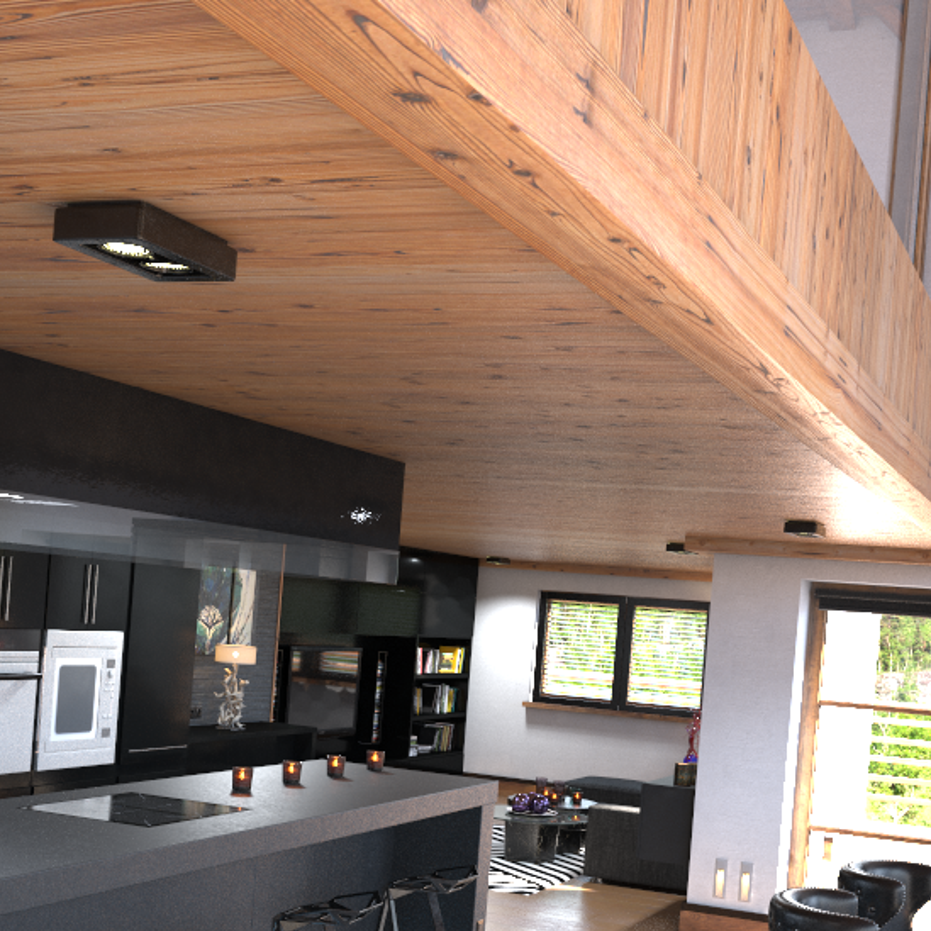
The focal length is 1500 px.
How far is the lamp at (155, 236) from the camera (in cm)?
227.0
